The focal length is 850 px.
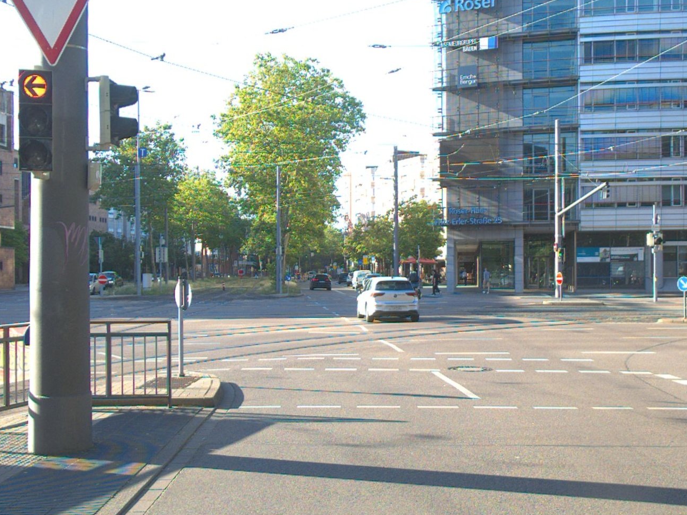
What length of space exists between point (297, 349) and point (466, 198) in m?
47.8

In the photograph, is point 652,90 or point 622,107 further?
point 622,107

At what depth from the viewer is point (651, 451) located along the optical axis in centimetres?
754

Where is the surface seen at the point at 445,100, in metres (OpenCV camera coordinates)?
(7.76, -11.32, 64.82)

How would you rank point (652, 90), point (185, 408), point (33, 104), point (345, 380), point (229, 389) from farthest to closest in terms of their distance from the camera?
point (652, 90)
point (345, 380)
point (229, 389)
point (185, 408)
point (33, 104)

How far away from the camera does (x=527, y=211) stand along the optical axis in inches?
2305

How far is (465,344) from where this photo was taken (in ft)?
61.5

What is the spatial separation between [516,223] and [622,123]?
989 centimetres

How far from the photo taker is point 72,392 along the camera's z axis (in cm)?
737

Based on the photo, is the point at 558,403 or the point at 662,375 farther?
the point at 662,375

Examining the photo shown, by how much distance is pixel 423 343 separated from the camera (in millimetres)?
18725

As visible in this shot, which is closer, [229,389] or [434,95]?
[229,389]

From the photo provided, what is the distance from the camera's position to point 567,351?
17.1 meters

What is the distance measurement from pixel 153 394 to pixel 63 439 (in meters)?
2.88

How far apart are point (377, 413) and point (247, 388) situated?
104 inches

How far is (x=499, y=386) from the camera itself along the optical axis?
11827 mm

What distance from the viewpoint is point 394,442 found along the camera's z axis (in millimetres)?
7924

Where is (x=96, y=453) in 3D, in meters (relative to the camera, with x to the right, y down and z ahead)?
(-2.13, 1.61, 7.39)

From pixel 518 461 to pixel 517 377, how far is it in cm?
600

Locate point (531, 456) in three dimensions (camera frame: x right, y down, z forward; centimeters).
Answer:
(161, 162, 725)

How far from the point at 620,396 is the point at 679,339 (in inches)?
376

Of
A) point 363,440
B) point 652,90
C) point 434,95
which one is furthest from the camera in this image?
point 434,95

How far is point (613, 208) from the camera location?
196 ft
